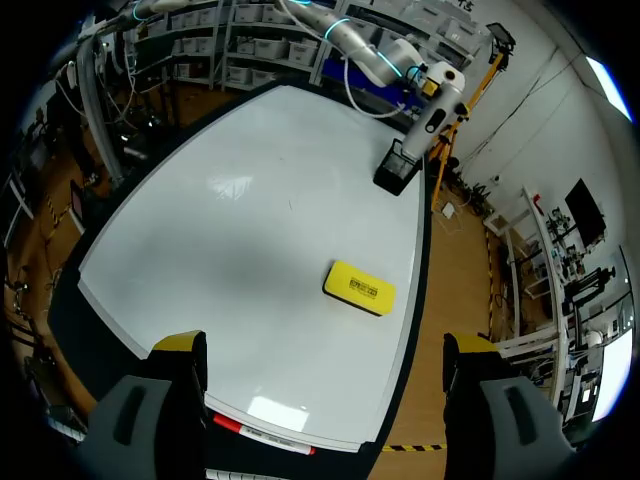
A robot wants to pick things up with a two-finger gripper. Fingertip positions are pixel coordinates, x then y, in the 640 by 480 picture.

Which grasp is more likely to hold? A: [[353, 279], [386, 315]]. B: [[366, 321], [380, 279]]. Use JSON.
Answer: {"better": "B", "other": "finger_hits_object"}

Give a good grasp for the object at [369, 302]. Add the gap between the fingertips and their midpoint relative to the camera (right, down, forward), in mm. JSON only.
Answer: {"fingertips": [[339, 312], [351, 264]], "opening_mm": 82, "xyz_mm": [32, 65, 316]}

